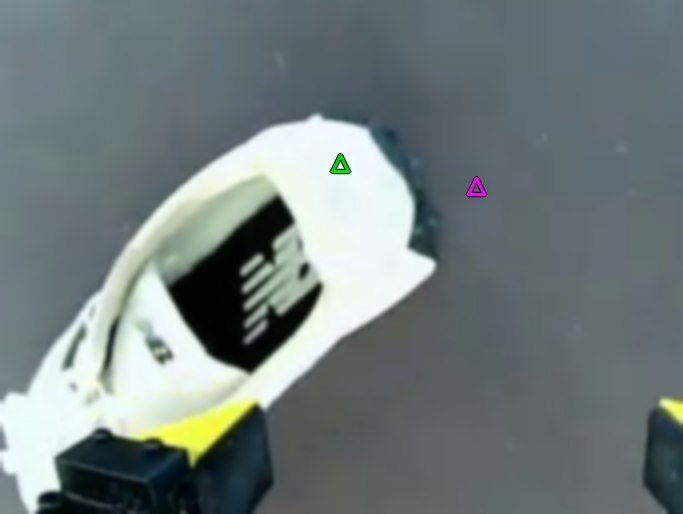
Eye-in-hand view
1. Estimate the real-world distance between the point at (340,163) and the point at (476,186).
~0.108 metres.
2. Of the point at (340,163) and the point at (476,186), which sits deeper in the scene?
The point at (476,186).
